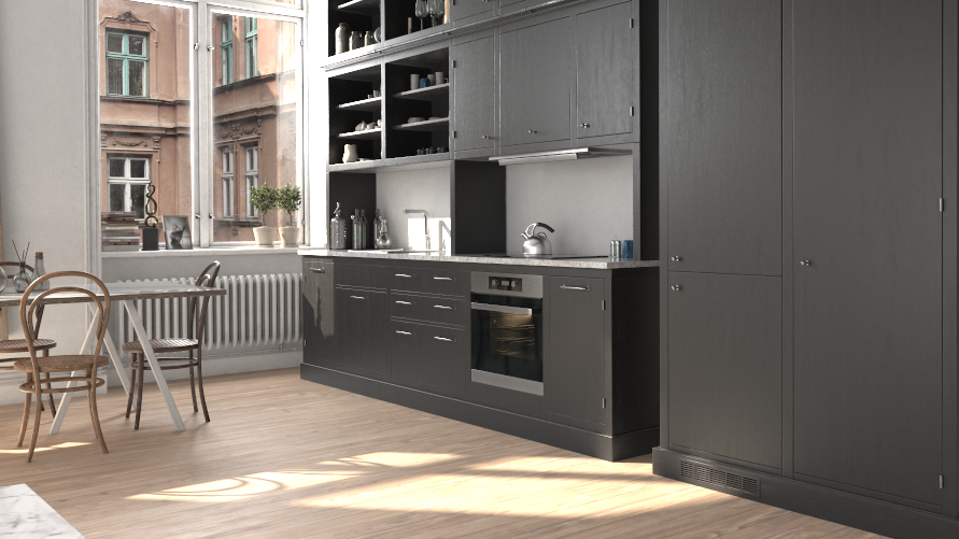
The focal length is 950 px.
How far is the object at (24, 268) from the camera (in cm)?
514.9
